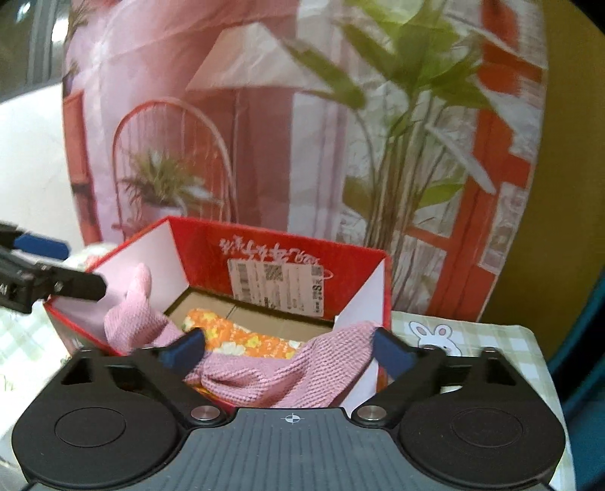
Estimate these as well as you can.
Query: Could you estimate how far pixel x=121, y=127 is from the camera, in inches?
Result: About 23.3 in
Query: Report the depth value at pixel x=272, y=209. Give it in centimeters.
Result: About 54.7 cm
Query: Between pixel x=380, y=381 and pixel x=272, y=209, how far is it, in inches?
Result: About 17.1 in
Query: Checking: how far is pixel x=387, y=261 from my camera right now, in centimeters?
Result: About 32.7 cm
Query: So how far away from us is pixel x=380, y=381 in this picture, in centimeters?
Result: About 16.4 cm
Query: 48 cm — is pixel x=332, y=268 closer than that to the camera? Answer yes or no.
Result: Yes
